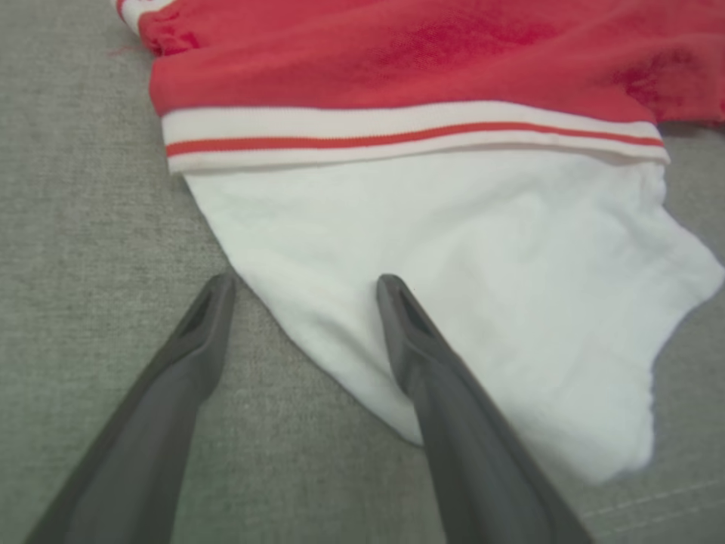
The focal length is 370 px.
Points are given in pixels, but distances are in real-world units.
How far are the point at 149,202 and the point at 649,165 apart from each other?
183mm

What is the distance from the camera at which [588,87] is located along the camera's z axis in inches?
5.83

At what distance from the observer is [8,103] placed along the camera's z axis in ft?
0.335

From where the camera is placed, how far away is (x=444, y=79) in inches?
5.52

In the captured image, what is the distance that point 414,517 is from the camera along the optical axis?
0.103m

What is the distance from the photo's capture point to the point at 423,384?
77 mm

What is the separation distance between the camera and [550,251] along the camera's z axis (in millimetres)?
133

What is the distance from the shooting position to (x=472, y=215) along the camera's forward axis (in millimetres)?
131

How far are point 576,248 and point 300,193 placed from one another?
0.097 metres

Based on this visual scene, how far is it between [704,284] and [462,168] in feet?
0.304

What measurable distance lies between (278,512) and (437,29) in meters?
0.164

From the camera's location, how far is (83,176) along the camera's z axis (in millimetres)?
103

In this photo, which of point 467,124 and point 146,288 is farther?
point 467,124

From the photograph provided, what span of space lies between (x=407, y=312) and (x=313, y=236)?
0.131ft

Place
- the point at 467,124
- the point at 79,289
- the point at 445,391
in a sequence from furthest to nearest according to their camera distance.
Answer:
the point at 467,124 > the point at 79,289 > the point at 445,391

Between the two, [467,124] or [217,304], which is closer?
[217,304]

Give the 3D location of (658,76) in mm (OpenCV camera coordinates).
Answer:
(118, -78, 153)

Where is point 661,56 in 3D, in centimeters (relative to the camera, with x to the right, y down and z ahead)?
(11.7, -8.4, 15.0)

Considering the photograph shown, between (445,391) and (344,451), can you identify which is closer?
(445,391)

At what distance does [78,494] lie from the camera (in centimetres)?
4.8

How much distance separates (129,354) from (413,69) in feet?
0.440

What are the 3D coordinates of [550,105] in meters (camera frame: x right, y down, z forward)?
(0.072, -0.064, 0.147)

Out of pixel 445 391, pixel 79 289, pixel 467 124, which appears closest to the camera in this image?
pixel 445 391
